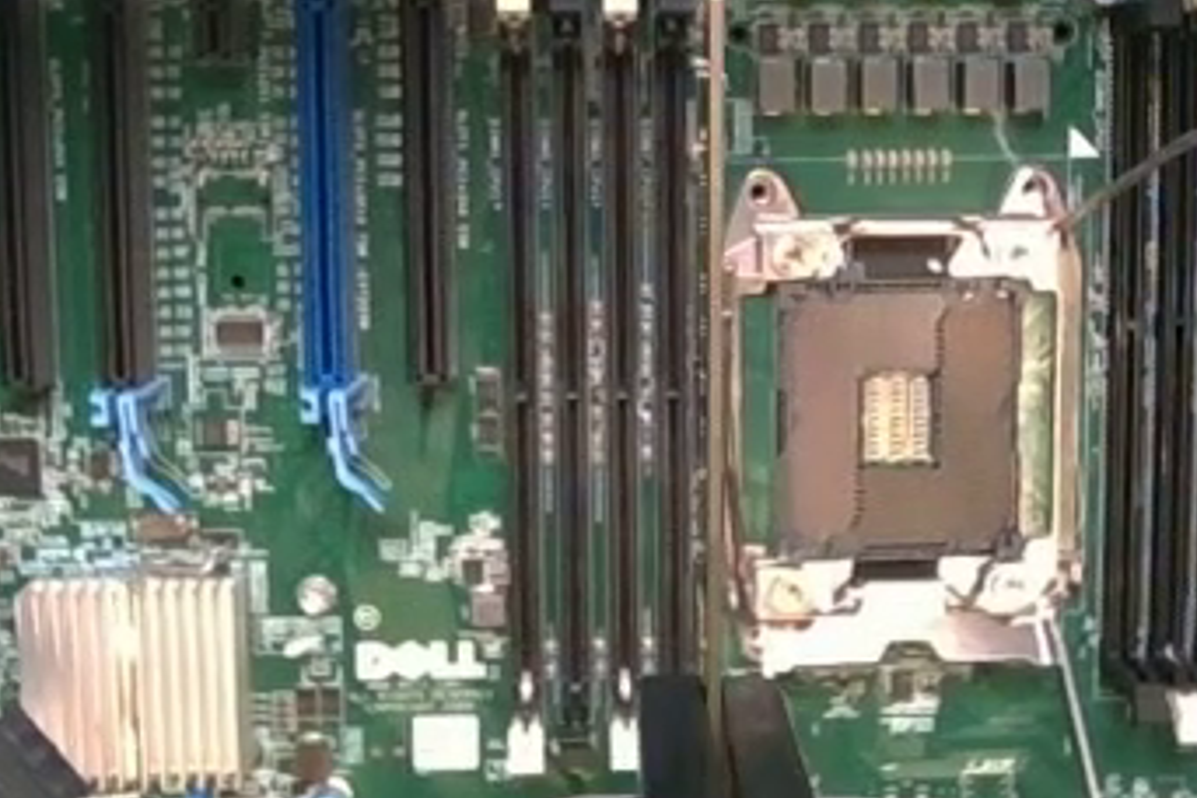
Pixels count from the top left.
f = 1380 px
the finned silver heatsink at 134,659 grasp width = 4.5 cm
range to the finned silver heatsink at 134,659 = 27.9 cm
